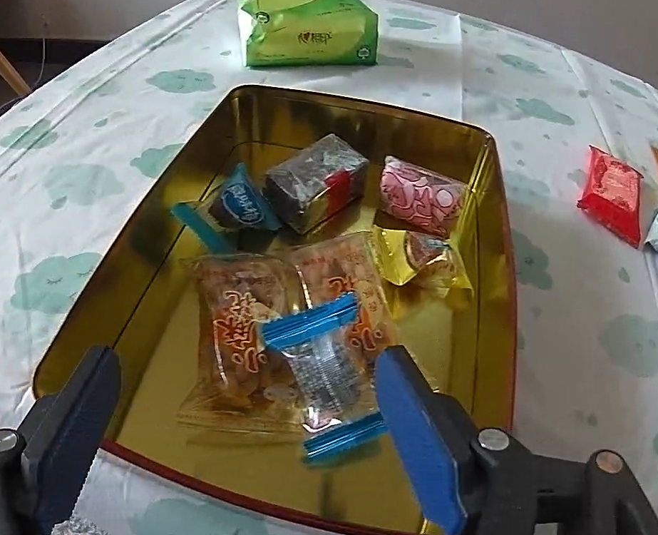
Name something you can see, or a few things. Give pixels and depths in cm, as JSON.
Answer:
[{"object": "gold-lined rectangular metal tin", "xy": [137, 253], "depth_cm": 20.1}]

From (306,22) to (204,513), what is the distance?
40.2 centimetres

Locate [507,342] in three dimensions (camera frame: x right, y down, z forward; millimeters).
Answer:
(75, 31, 171)

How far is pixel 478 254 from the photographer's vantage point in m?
0.25

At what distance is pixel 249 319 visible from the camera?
0.631 ft

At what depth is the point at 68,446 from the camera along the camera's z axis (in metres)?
0.07

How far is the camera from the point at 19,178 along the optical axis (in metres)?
0.27

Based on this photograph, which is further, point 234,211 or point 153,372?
point 234,211

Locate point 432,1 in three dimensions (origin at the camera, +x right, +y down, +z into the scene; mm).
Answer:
(339, -766, 1103)

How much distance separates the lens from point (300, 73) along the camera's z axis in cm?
38.9

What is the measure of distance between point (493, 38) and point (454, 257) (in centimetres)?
44.8

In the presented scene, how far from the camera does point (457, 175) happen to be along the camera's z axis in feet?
0.96

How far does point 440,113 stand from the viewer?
0.36 meters

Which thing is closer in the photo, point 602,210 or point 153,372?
point 153,372

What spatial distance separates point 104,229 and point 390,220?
180 millimetres

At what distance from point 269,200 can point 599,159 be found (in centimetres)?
30.0

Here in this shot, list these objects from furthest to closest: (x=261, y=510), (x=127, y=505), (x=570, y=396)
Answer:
(x=570, y=396) > (x=127, y=505) > (x=261, y=510)

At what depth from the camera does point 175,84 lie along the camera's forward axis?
0.37 metres
